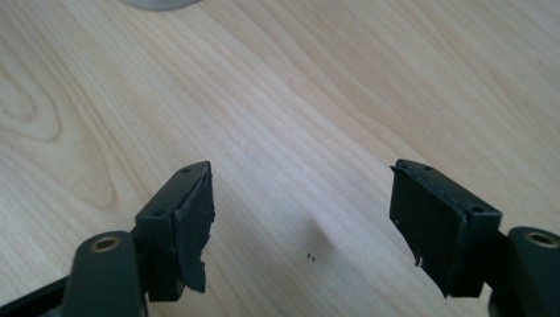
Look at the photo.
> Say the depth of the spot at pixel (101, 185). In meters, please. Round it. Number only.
0.11
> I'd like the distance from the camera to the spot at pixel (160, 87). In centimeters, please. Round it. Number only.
13
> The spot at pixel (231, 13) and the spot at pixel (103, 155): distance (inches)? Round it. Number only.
4
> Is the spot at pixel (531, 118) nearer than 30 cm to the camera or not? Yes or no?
Yes.
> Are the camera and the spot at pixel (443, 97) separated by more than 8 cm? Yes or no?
Yes.
